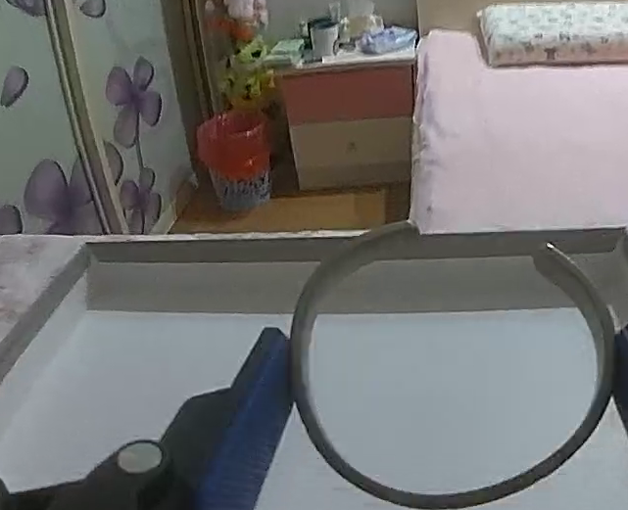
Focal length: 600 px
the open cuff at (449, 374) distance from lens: 27 cm.
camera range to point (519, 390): 26 cm.
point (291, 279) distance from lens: 34 cm.
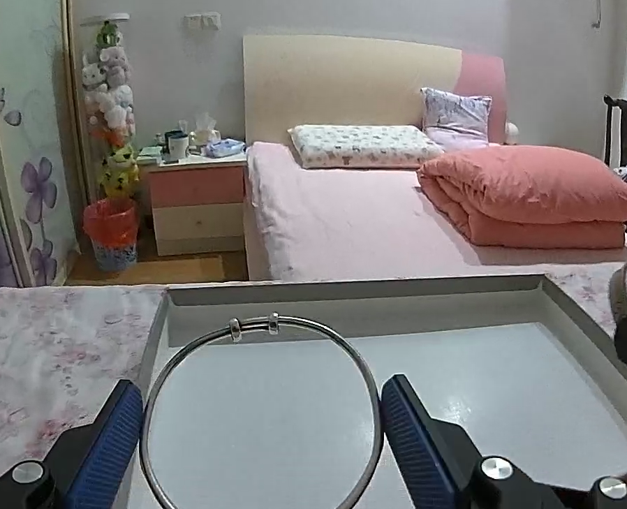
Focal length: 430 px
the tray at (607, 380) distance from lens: 26 cm.
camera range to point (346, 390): 27 cm.
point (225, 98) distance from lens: 206 cm.
